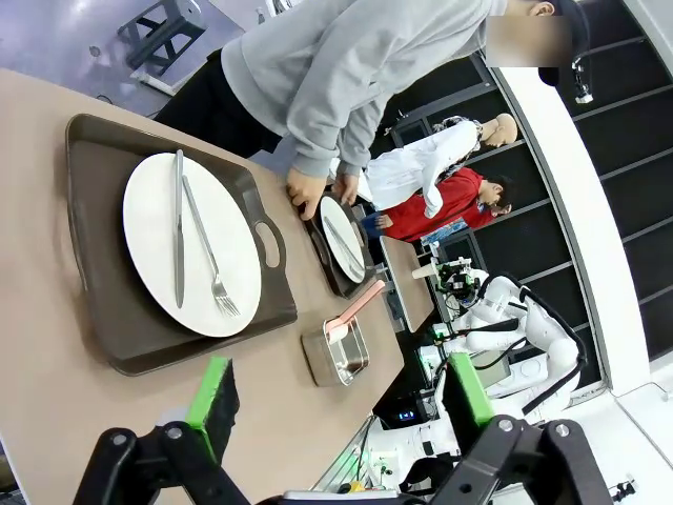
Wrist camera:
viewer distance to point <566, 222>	3.75m
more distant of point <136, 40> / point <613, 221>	point <613, 221>
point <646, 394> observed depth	3.06m
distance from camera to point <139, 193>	0.40m
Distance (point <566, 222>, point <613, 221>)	0.59m
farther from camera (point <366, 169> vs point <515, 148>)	point <515, 148>
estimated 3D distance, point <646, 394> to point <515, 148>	3.25m
